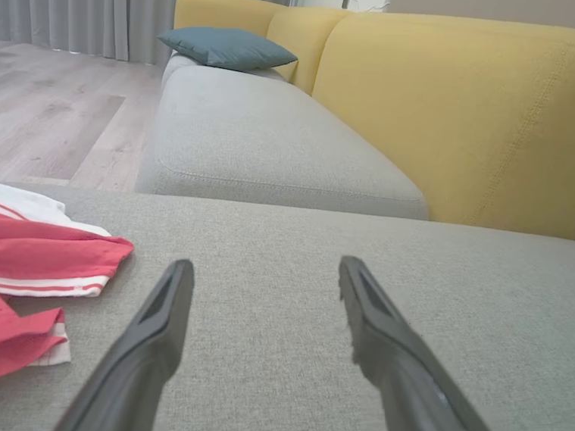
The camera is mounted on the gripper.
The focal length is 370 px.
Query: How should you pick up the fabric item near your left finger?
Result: Pinch a fold gently and lift.
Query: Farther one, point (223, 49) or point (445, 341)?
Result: point (223, 49)
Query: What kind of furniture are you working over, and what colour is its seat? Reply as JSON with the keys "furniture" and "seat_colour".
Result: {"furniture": "sofa", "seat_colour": "grey"}
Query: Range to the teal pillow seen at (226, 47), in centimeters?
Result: 161.6
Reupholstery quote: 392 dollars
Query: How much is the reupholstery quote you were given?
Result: 392 dollars
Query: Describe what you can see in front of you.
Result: My gripper's two fingers are over a grey couch seat with a red and white cloth on the left, and further back are yellow backrests and a blue-green cushion.
